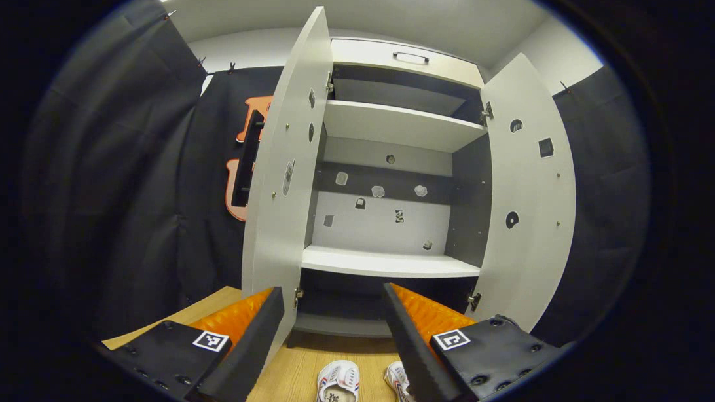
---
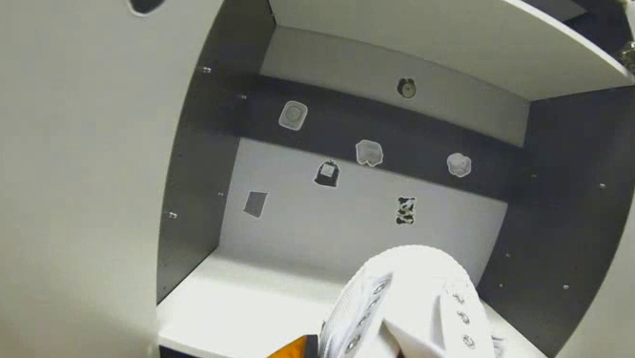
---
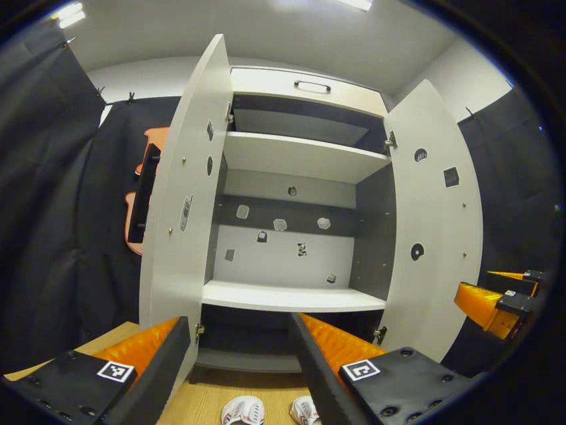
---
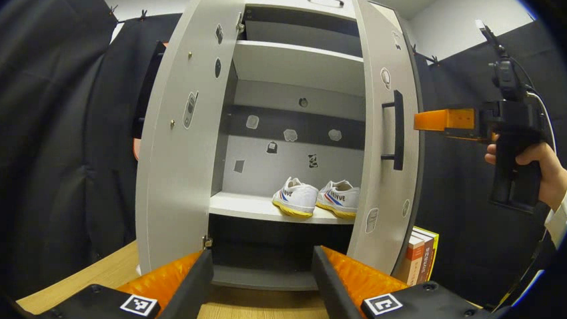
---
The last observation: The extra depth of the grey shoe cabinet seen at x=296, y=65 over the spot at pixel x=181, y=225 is 303 mm.
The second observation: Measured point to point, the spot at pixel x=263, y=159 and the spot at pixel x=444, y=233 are 206 mm apart.
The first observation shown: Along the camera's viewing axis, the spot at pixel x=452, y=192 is 729 mm out.
